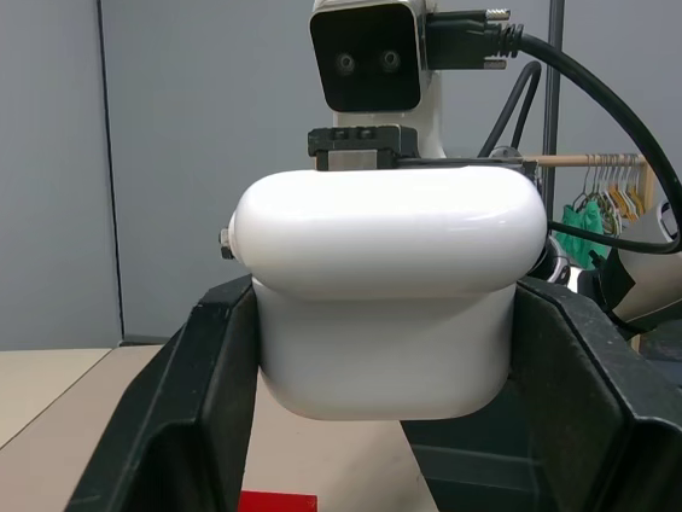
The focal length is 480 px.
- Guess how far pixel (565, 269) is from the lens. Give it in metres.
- 0.282 metres
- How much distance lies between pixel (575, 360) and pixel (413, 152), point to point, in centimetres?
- 11.6 centimetres
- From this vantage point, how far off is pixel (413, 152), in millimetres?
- 172 millimetres
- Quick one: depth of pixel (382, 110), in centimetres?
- 17.4 centimetres
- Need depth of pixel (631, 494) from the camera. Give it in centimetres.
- 6.4 centimetres
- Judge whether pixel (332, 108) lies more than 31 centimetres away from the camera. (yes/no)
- No
